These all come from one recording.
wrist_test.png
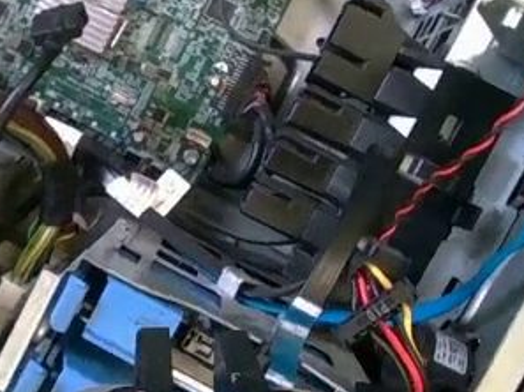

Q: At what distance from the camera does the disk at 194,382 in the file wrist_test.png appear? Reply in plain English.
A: The disk at 194,382 in the file wrist_test.png appears at a camera distance of 0.231 m.
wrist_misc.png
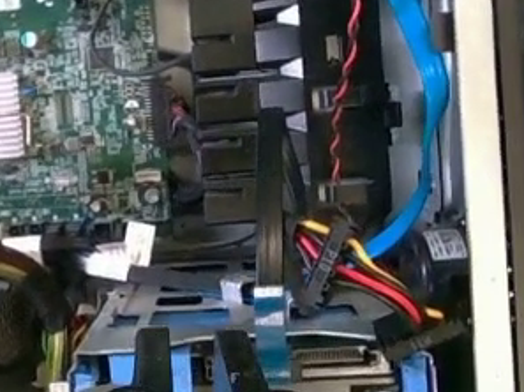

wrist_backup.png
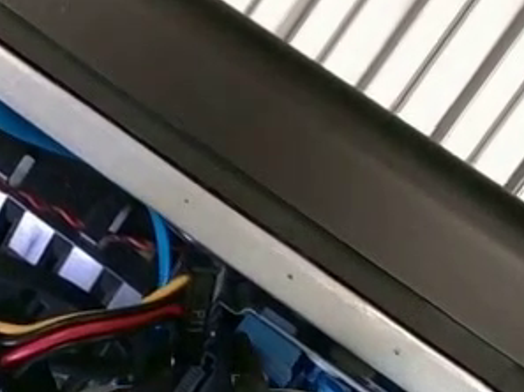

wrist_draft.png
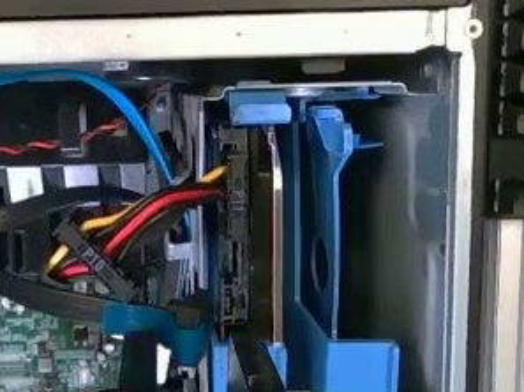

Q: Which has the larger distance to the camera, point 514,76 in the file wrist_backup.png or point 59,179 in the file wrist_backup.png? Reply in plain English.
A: Comparing how far point 514,76 in the file wrist_backup.png and point 59,179 in the file wrist_backup.png are from the camera, the farther is point 514,76 in the file wrist_backup.png.
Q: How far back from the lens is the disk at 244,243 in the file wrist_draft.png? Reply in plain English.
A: The depth of the disk at 244,243 in the file wrist_draft.png is 0.207 m.
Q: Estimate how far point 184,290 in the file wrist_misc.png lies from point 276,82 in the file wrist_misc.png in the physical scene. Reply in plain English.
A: The distance from point 276,82 in the file wrist_misc.png to point 184,290 in the file wrist_misc.png is 0.095 m.
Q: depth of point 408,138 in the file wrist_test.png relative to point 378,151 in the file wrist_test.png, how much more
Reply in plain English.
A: Depth-wise, point 408,138 in the file wrist_test.png exceeds point 378,151 in the file wrist_test.png by 0.054 m.
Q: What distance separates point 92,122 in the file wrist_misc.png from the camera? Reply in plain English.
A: The range from the camera to point 92,122 in the file wrist_misc.png is 0.354 m.
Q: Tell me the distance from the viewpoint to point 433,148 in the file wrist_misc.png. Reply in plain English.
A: Point 433,148 in the file wrist_misc.png is at a depth of 0.232 m.
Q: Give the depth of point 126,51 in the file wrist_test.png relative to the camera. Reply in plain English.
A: Seen from the camera, point 126,51 in the file wrist_test.png lies at a depth of 0.351 m.
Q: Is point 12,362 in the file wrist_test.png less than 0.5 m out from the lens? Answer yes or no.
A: Yes
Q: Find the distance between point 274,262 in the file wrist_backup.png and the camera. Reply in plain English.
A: Looking through the camera, point 274,262 in the file wrist_backup.png is about 0.158 m away.
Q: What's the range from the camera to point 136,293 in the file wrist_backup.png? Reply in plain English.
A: Looking through the camera, point 136,293 in the file wrist_backup.png is about 0.230 m away.
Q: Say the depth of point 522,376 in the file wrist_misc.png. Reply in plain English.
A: Point 522,376 in the file wrist_misc.png lies at roughly 0.218 m from the camera.
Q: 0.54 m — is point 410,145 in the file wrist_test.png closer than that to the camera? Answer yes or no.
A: Yes
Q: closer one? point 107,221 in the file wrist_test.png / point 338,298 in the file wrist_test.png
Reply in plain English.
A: When point 107,221 in the file wrist_test.png and point 338,298 in the file wrist_test.png are compared by distance to the camera, the closer is point 338,298 in the file wrist_test.png.
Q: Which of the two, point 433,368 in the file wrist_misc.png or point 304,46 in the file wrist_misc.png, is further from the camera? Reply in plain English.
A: Of point 433,368 in the file wrist_misc.png and point 304,46 in the file wrist_misc.png, the one with the larger depth is point 304,46 in the file wrist_misc.png.
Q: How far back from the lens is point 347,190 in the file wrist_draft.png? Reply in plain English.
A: The range from the camera to point 347,190 in the file wrist_draft.png is 0.270 m.
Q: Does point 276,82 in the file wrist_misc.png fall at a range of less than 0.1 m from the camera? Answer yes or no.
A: No
